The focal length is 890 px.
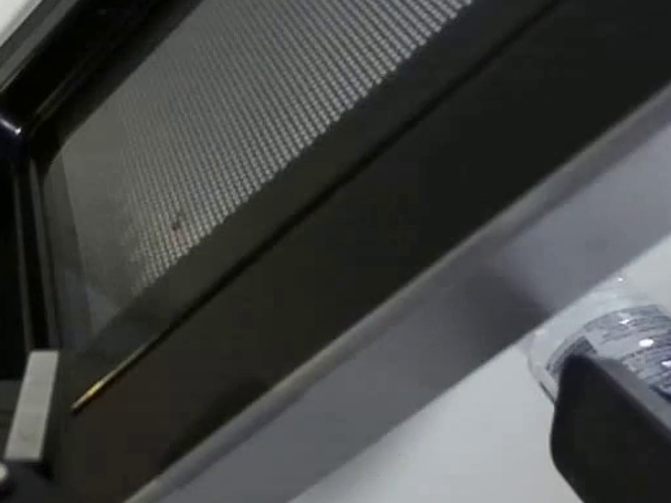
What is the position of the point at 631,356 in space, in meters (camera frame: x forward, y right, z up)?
(0.416, 0.122, -0.045)

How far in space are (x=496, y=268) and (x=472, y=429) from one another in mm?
499

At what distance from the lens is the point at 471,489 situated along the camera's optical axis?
2.166 feet

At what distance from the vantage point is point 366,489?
626mm

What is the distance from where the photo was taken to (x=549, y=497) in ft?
2.267

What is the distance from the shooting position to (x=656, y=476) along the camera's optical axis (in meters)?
0.144

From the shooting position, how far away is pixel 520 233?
140 millimetres

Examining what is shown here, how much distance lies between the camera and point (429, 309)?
14.5 centimetres

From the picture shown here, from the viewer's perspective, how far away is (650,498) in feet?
0.476

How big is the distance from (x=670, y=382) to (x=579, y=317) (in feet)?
0.158

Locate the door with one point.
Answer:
[345,239]

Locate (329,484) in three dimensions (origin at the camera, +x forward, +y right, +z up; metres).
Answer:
(0.609, -0.005, -0.157)

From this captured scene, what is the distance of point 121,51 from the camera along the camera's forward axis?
1.058ft
